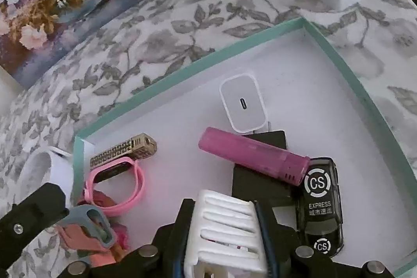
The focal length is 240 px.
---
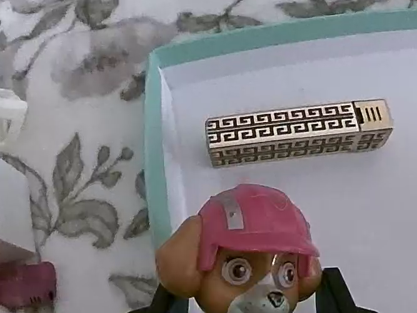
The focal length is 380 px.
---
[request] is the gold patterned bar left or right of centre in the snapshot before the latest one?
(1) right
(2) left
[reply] 2
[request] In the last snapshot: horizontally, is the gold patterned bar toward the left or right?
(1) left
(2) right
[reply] 2
